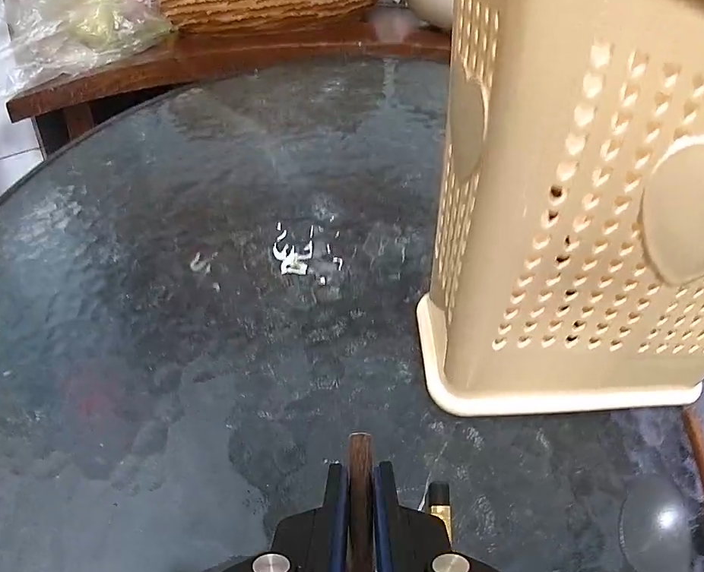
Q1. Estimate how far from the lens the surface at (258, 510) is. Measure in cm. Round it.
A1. roughly 14 cm

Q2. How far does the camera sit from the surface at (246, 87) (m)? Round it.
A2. roughly 0.43 m

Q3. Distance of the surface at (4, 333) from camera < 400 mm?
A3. yep

